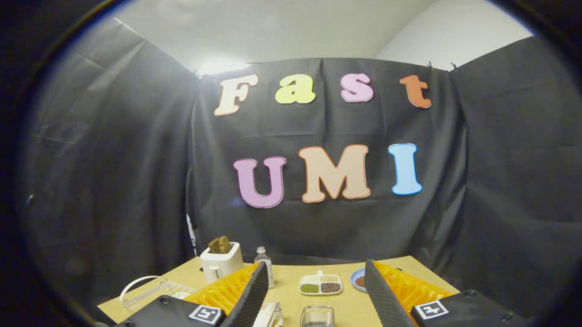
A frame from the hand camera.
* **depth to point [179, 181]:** 44.4 inches
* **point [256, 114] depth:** 46.8 inches
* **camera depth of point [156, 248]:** 32.5 inches
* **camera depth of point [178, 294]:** 18.4 inches
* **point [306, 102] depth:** 45.1 inches
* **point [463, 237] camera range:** 28.9 inches
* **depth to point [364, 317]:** 14.5 inches
